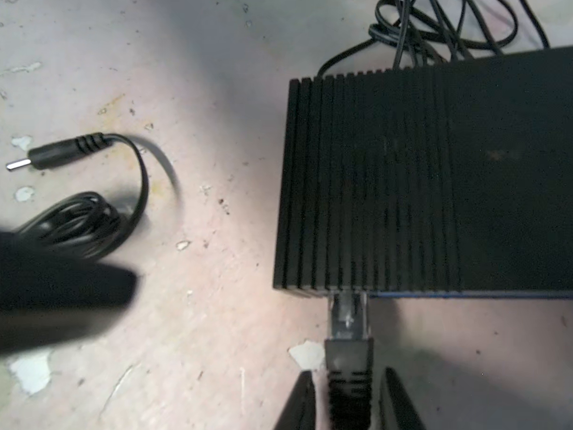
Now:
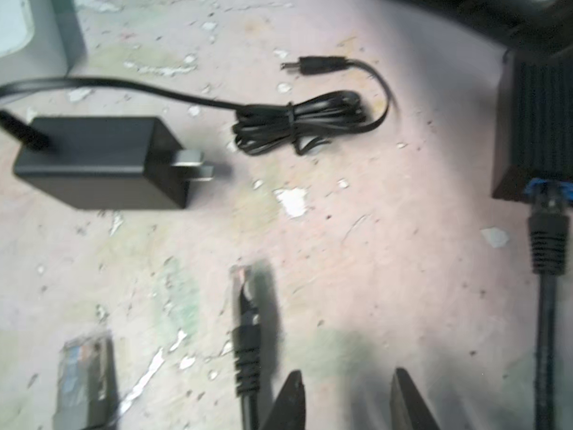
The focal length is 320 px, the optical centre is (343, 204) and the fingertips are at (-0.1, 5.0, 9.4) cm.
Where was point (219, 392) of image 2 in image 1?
out of view
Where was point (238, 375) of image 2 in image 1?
out of view
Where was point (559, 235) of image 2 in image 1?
[355, 374]
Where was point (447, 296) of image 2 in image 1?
out of view
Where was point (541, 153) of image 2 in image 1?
[316, 258]
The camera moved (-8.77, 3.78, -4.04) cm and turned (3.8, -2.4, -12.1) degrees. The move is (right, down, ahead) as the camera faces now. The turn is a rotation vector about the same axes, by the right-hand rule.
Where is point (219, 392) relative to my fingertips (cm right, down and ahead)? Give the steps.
Same point in image 1: out of view, so can't triangulate
Depth by eye ≈ 12.2 cm
Right of the camera ≈ -4.8 cm
Down from the camera ≈ 6.7 cm
From the fingertips = (right, down, depth) - fingertips = (-4.8, 6.7, 12.2) - (-0.1, 5.0, 9.4) = (-4.7, 1.7, 2.8) cm
Is that point where the fingertips would close? no
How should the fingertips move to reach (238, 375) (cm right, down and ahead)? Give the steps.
Same point in image 1: out of view, so can't triangulate
Depth by eye ≈ 11.4 cm
Right of the camera ≈ -3.8 cm
Down from the camera ≈ 5.7 cm
From the fingertips = (right, down, depth) - fingertips = (-3.8, 5.7, 11.4) - (-0.1, 5.0, 9.4) = (-3.7, 0.7, 2.0) cm
Is that point where the fingertips would close? maybe
